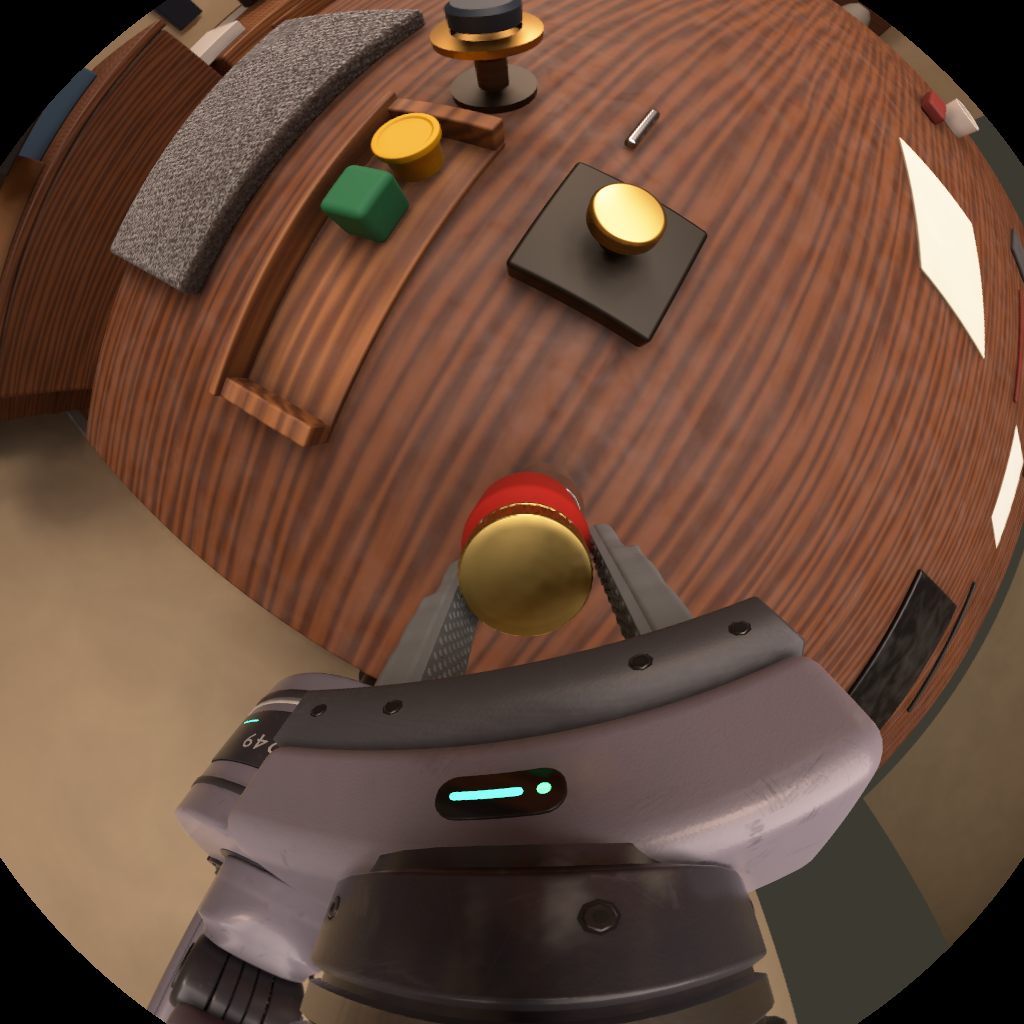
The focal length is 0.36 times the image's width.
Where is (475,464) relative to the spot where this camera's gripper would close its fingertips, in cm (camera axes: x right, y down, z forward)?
(-4.2, -6.7, 13.1)

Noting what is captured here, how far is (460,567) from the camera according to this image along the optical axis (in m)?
0.136

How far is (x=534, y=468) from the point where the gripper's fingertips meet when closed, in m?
0.106

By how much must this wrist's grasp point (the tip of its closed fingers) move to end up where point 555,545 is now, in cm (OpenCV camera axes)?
(0.5, -1.4, -5.2)

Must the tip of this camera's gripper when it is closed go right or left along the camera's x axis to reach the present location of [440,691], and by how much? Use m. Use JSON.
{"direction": "left", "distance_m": 0.025}

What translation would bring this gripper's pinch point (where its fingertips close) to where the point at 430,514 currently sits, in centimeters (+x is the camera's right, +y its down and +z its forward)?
(-8.3, -2.4, 14.3)

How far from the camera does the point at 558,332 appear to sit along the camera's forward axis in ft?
0.928

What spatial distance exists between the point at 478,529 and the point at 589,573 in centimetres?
4.4

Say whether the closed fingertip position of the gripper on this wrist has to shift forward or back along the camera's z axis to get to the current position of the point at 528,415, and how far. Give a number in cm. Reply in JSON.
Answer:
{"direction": "forward", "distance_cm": 11.8}

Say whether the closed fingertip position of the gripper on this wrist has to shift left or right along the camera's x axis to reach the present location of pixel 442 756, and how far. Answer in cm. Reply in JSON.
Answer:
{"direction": "left", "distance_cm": 2.2}

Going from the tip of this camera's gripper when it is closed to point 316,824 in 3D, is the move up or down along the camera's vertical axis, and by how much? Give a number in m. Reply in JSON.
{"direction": "down", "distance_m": 0.022}

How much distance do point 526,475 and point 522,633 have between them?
81 mm

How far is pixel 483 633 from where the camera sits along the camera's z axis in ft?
1.166

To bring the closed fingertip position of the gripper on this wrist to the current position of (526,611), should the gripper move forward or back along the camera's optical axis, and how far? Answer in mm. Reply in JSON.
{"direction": "back", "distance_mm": 45}

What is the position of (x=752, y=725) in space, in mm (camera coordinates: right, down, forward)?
(33, 30, 38)

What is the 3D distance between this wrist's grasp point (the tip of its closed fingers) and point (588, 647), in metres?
0.215

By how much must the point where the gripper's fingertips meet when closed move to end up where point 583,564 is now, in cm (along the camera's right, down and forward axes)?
(1.5, -0.7, -5.0)

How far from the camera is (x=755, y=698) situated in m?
0.042

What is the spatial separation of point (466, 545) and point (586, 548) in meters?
0.043

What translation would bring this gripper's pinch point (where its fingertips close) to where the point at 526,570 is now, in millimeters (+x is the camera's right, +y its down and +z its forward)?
(-5, -5, -49)
